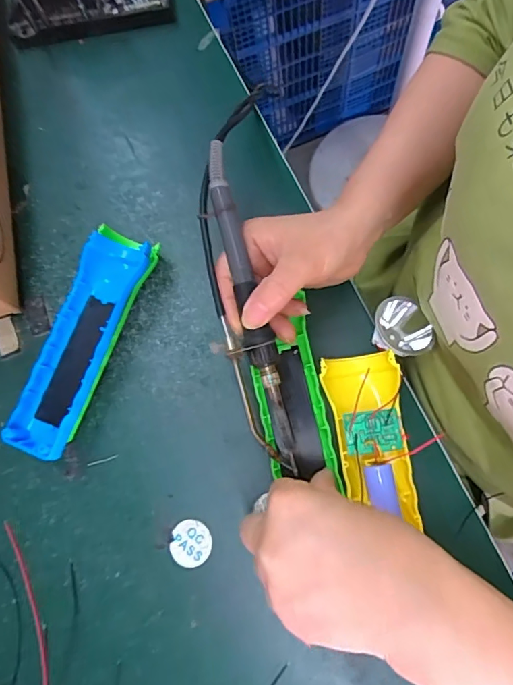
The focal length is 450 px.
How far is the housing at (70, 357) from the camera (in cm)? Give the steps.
Edge pixels: (128, 239), (24, 453)
Physical span ≈ 17.3 cm
Span in the image = √((128 - 24)² + (453 - 239)²) = 238 px
Depth = focal length × physical span / span in the image = 450 × 17.3 / 238 = 32.7 cm
